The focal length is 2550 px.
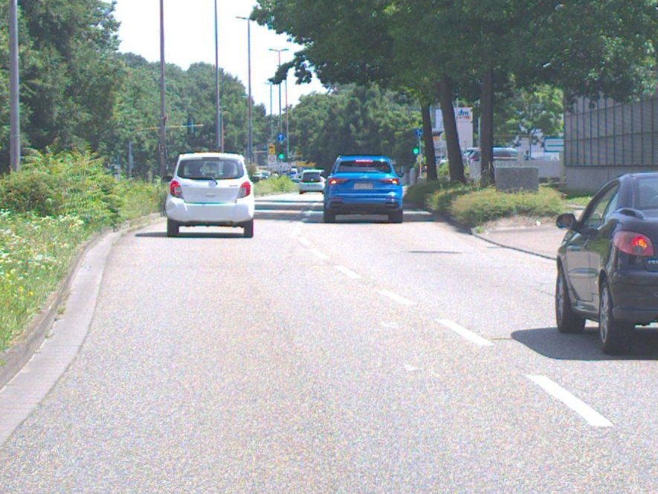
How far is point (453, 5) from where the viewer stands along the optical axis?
64402mm

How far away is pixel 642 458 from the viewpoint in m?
12.9

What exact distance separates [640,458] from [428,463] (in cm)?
109

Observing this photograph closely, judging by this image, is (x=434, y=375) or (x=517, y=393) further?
(x=434, y=375)

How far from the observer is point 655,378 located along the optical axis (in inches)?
691

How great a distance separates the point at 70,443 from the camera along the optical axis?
44.4 feet

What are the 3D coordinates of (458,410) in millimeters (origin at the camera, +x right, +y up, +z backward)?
(783, -980, -15414)

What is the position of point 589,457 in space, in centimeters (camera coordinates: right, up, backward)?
(133, -107, -1305)

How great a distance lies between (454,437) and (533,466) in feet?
4.45

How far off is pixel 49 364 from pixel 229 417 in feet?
12.3

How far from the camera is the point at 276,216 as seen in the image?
45.7 metres

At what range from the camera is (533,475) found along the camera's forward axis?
12220 millimetres

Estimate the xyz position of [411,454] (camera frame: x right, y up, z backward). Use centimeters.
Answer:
(43, -106, -1312)

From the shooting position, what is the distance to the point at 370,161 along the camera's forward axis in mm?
58841

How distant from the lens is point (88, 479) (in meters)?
12.1

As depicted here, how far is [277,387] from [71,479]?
193 inches

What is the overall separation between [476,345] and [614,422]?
19.7 ft

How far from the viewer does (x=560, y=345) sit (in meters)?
20.8

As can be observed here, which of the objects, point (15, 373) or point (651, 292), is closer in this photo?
point (15, 373)

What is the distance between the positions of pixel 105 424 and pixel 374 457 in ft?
7.01
